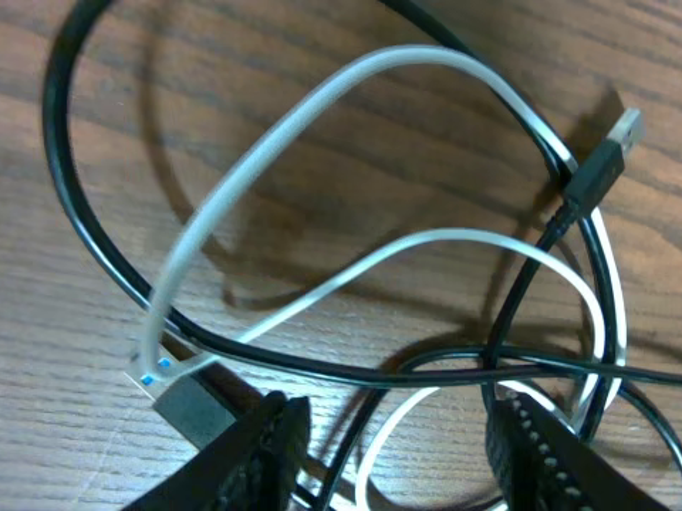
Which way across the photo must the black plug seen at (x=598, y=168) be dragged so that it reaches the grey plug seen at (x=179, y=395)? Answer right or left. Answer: left
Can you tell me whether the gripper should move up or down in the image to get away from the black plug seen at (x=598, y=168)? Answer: down
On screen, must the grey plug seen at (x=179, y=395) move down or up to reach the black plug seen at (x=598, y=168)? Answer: up
